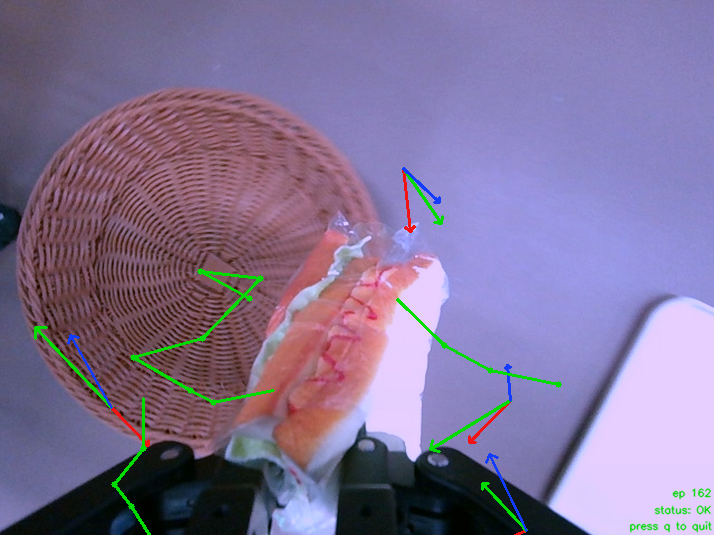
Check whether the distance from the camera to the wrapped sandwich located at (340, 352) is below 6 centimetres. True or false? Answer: False
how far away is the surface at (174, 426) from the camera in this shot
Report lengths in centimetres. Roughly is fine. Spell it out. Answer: Thirty-seven centimetres
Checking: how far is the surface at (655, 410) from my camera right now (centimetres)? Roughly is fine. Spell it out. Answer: Forty-two centimetres
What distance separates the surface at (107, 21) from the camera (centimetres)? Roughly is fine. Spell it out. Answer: Thirty-seven centimetres
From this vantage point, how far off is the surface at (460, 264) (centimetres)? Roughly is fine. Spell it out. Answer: Forty centimetres
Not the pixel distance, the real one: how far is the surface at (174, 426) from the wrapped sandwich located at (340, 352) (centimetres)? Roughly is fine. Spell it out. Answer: Thirty centimetres
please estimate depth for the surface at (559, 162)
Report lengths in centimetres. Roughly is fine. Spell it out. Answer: Thirty-nine centimetres
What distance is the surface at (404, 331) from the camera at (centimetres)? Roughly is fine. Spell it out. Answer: Fifteen centimetres
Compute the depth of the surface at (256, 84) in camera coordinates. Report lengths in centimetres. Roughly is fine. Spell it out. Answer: Thirty-eight centimetres
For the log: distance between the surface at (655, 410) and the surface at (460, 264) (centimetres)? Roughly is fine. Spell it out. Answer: Twenty-four centimetres
